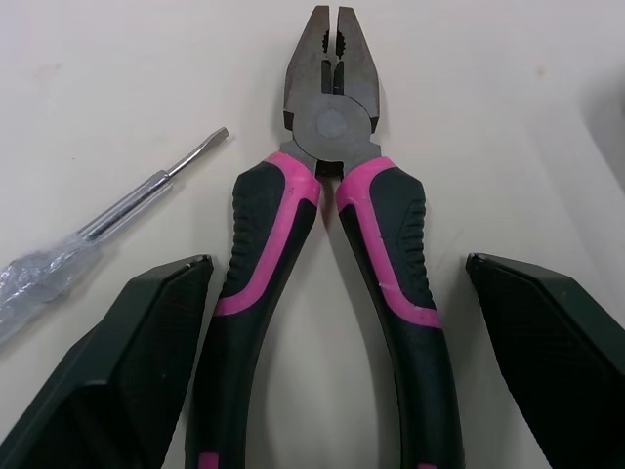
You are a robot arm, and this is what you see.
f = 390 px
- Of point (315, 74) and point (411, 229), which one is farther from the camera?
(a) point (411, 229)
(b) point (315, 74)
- b
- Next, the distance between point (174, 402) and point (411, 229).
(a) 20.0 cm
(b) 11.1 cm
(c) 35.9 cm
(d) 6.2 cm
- d
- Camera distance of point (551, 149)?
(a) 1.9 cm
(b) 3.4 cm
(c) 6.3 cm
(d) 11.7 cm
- d
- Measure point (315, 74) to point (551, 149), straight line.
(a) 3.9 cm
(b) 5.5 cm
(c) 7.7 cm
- c
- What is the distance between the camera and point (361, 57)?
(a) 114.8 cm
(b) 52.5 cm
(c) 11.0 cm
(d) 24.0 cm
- c
